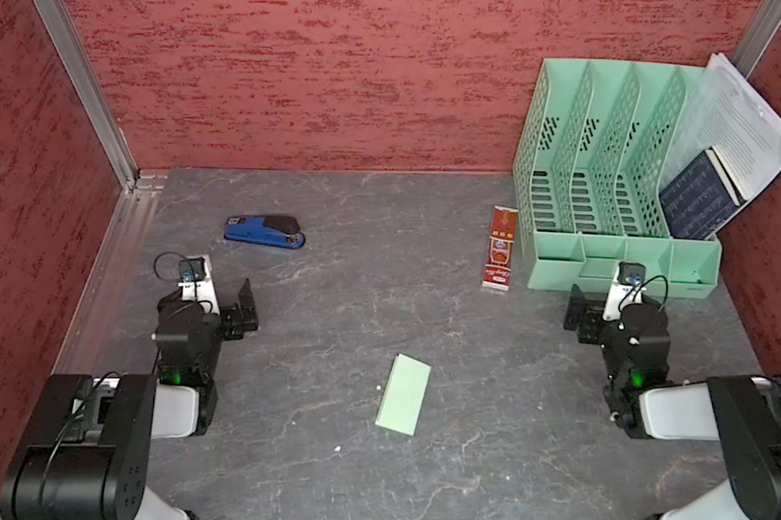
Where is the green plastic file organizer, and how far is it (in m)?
(591, 164), 1.221 m
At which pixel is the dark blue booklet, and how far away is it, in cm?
(698, 199), 101.8 cm
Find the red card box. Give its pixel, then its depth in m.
(498, 265), 1.068 m
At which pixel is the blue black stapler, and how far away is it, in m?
(262, 229), 1.086 m
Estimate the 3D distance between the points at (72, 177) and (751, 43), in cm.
123.1
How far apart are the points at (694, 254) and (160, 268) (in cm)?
97.1
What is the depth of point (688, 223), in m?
1.036
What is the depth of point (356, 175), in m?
1.239
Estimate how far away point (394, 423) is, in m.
0.893
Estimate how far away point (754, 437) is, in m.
0.477
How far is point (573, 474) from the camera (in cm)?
84.8
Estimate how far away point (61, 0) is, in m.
0.963
